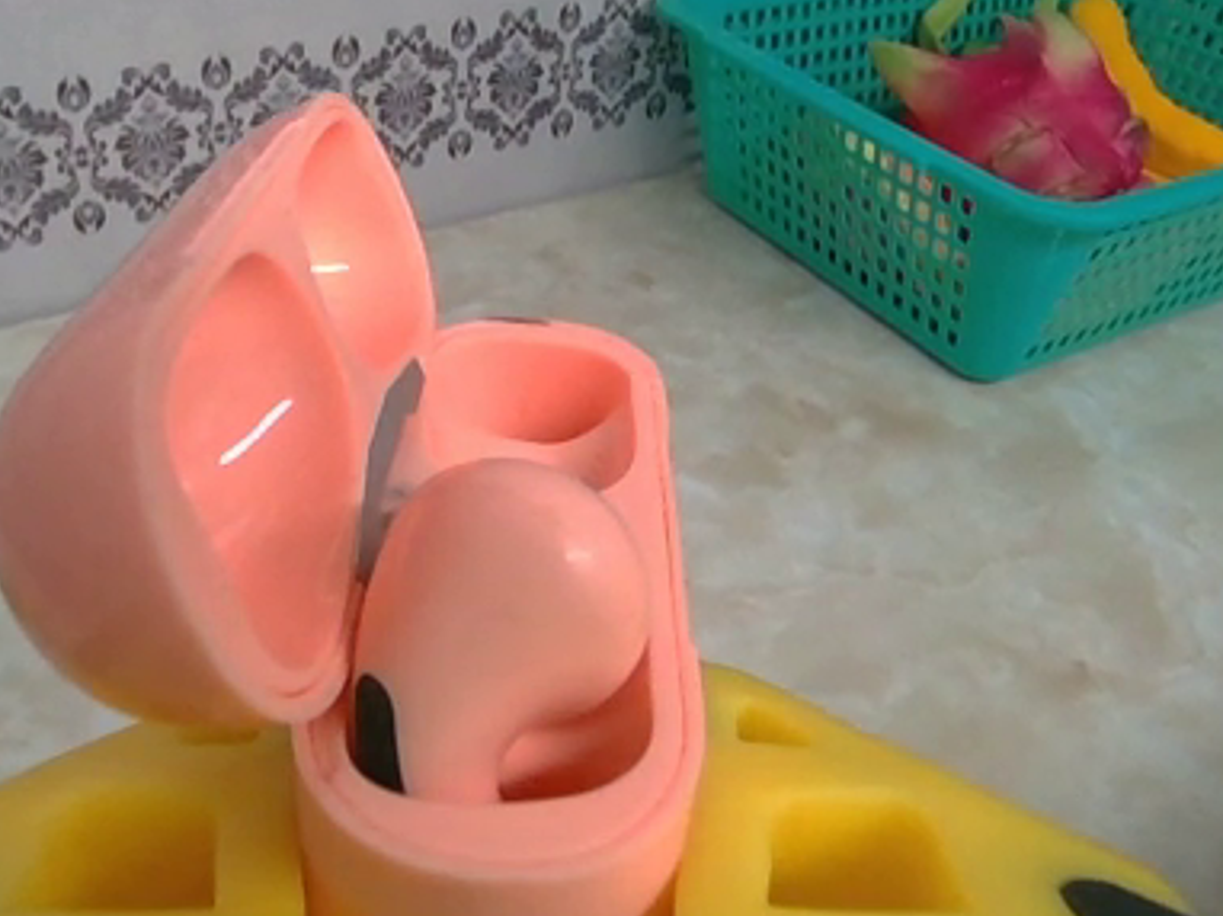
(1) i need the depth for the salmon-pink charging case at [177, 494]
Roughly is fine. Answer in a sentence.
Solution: The distance from the camera to the salmon-pink charging case at [177, 494] is 6 cm.
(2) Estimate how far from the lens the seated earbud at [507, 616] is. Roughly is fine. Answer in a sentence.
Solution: Relative to the camera, the seated earbud at [507, 616] sits at a depth of 6 cm.
